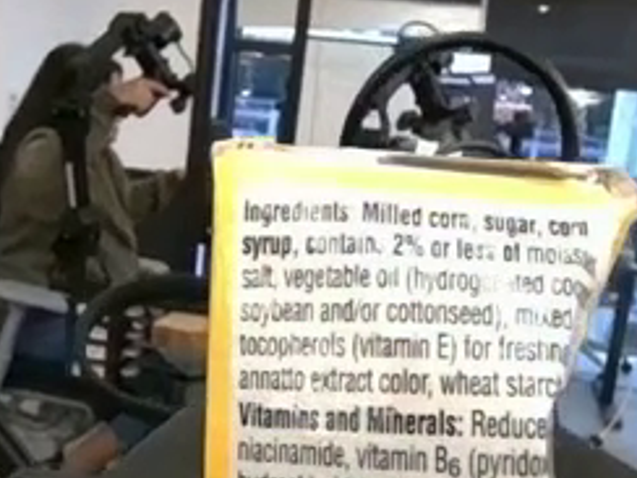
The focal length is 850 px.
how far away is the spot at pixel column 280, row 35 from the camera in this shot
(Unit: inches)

Roughly 168.9 in from the viewpoint.

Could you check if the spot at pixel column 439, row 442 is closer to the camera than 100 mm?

yes

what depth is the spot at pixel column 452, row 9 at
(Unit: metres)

The depth is 4.482 m.

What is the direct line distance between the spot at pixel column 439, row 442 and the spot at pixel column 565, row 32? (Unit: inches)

roughly 182.2 in

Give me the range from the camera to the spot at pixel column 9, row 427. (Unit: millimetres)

Approximately 606 mm.

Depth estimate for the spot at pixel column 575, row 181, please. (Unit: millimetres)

81 mm or so.

